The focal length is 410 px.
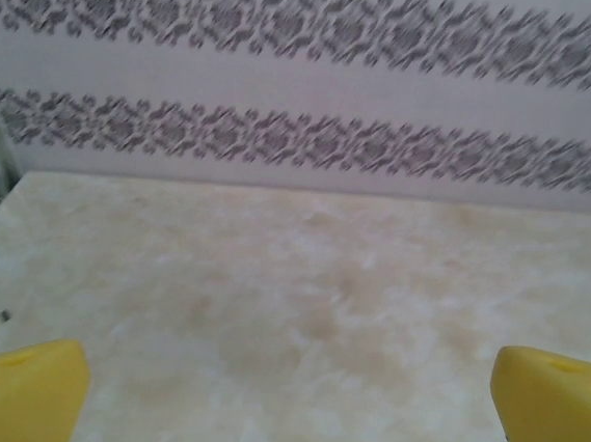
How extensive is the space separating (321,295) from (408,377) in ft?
0.349

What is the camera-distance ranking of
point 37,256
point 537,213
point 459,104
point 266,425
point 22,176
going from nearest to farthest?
1. point 266,425
2. point 37,256
3. point 459,104
4. point 22,176
5. point 537,213

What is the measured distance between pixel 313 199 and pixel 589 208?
37.8 cm

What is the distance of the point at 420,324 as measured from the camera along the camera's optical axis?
38.9 cm

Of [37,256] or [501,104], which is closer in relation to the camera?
[37,256]

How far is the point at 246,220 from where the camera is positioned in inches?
18.40

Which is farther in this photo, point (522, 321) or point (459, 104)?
point (459, 104)

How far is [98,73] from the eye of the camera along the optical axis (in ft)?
1.394

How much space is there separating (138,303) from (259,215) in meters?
0.168

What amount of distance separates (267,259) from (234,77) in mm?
196

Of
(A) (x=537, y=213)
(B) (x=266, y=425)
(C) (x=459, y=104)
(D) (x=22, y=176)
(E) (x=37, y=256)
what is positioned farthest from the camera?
(A) (x=537, y=213)

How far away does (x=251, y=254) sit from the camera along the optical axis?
42.9 centimetres

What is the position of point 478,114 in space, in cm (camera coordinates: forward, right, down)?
(46.3, 20.7, -12.1)

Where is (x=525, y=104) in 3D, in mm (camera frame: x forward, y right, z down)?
(455, 256, -130)

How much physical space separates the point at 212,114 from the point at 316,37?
14.1cm

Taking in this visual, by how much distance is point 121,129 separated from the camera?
467 millimetres

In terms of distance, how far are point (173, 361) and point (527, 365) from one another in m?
0.303

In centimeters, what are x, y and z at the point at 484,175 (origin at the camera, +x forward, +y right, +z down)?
(51.7, 23.8, -5.7)

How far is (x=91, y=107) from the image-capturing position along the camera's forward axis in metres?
0.449

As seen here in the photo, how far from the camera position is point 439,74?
431mm

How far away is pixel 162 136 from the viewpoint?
1.552ft

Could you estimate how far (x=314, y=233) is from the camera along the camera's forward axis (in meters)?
0.463

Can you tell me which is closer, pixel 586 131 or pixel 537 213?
pixel 586 131
